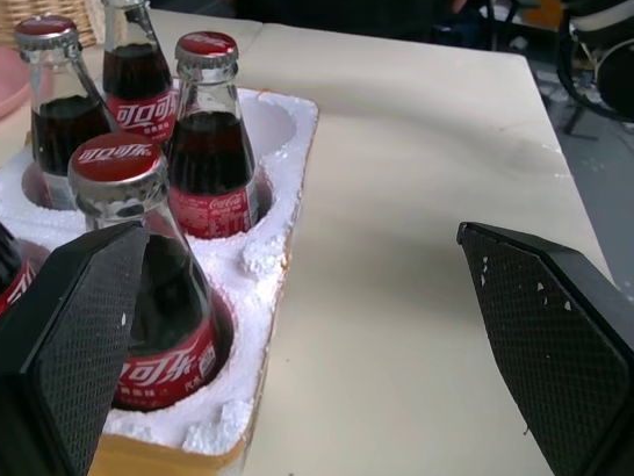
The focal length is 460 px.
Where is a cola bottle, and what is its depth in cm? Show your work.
Pixel: (70, 115)
Edge pixels: (32, 116), (105, 105)
Apparent size = √((105 − 32)² + (116 − 105)²) = 74 px
Physical size ≈ 3.7 cm
Distance = focal length × physical size / apparent size = 460 × 3.7 / 74 = 23.0 cm
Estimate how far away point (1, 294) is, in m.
0.185
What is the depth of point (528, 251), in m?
0.077
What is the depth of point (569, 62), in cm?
35.0
